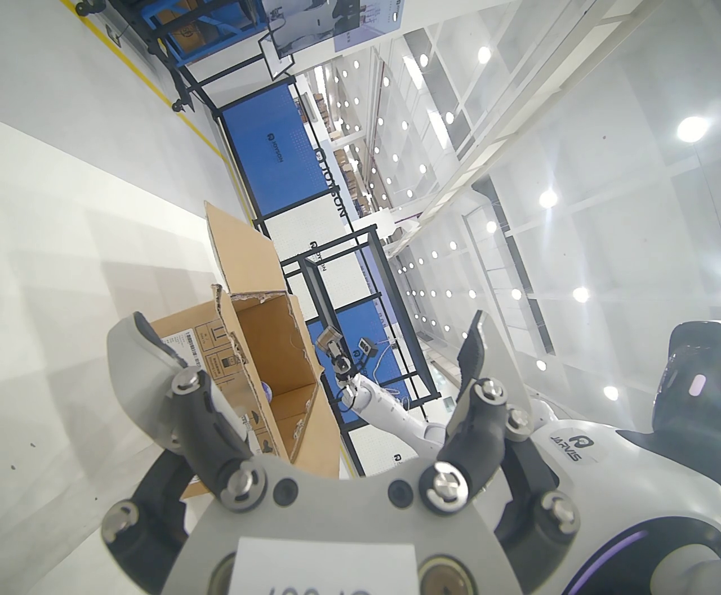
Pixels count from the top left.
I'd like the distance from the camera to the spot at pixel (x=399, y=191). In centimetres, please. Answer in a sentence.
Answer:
Measured from the camera, the spot at pixel (x=399, y=191) is 583.5 cm away.
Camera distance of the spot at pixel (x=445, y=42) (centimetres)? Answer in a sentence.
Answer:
In this image, the depth of the spot at pixel (x=445, y=42) is roughly 371.3 cm.
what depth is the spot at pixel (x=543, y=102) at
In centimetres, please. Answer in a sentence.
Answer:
The spot at pixel (x=543, y=102) appears at a camera distance of 353.6 cm.
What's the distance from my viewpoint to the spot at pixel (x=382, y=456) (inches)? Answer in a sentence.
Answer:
Measured from the camera, the spot at pixel (x=382, y=456) is 135.1 in away.
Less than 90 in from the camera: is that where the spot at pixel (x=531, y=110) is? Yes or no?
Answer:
No.
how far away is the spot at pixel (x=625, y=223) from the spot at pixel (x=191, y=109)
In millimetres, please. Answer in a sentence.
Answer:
The Euclidean distance from the spot at pixel (x=191, y=109) to the spot at pixel (x=625, y=223) measures 5379 mm.
